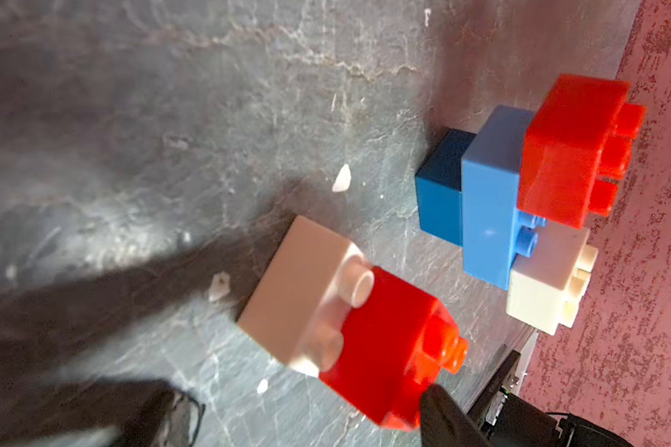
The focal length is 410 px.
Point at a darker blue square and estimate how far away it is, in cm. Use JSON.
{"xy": [440, 189], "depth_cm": 15.9}
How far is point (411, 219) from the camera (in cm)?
17.3
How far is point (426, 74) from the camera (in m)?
0.146
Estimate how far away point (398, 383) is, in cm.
9.6
